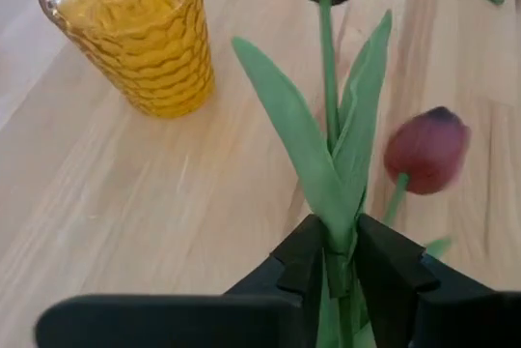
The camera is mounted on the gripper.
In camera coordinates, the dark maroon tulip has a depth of 0.14 m.
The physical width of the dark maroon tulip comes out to 0.03 m.
